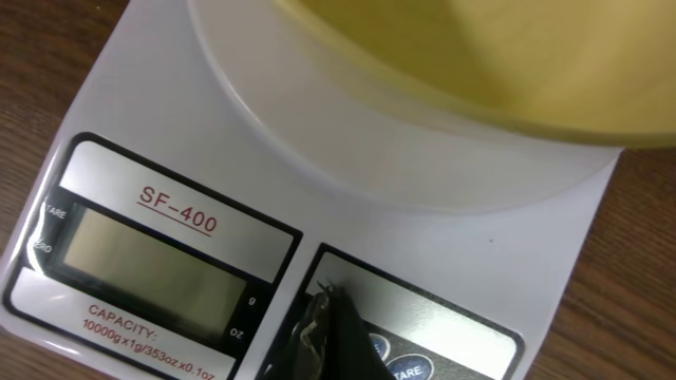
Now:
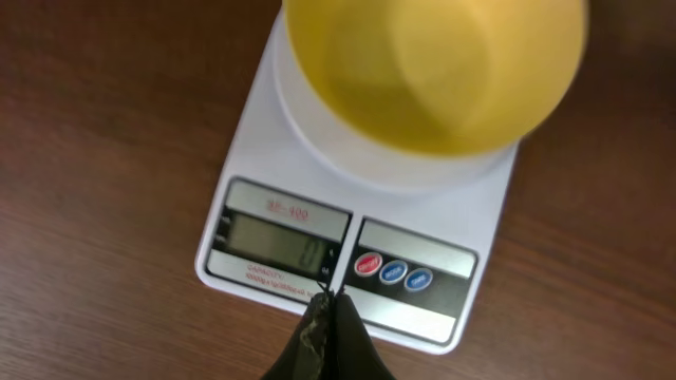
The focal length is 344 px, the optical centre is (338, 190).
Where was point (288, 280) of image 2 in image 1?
[165, 343]
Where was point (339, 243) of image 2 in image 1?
[269, 286]
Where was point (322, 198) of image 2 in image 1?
[248, 199]
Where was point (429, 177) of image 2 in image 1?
[458, 189]
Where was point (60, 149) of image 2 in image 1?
out of view
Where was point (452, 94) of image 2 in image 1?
[531, 29]
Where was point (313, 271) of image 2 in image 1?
[213, 333]
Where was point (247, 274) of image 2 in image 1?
[87, 323]
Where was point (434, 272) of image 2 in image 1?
[438, 364]
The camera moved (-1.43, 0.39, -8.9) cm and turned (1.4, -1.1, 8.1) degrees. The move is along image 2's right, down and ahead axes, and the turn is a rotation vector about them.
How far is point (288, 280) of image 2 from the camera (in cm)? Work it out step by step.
In image 1: (165, 343)
Lens distortion: small
Without the rotation = (165, 343) rotated by (-1.4, 1.1, -8.1) degrees = (195, 374)
Disparity in y = 374 - 280 = 94 px
Pixels from centre = 374 - 190 = 184 px
Depth = (focal length × move down - pixels from centre × move ahead) / disparity = (344 × 0.39 - 184 × (-8.9)) / 94 = (134.16 - (-1637.6)) / 94 = 1771.76 / 94 = 18.8 cm
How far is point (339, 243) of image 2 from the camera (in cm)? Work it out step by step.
In image 1: (269, 286)
Lens distortion: small
Without the rotation = (269, 286) rotated by (-1.4, 1.1, -8.1) degrees = (290, 303)
Disparity in y = 303 - 243 = 60 px
Pixels from centre = 303 - 190 = 113 px
Depth = (focal length × move down - pixels from centre × move ahead) / disparity = (344 × 0.39 - 113 × (-8.9)) / 60 = (134.16 - (-1005.7)) / 60 = 1139.86 / 60 = 19.0 cm
